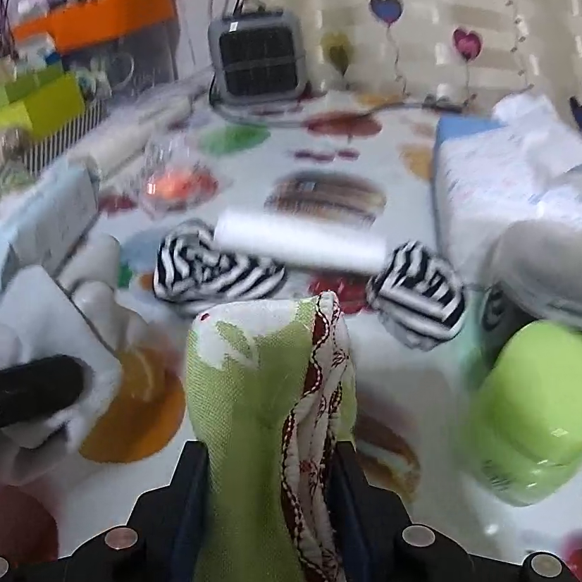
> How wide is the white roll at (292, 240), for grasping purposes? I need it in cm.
approximately 2.8cm
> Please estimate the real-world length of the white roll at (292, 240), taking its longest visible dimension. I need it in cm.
approximately 9.9cm
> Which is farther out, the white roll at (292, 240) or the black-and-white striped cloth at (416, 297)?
the white roll
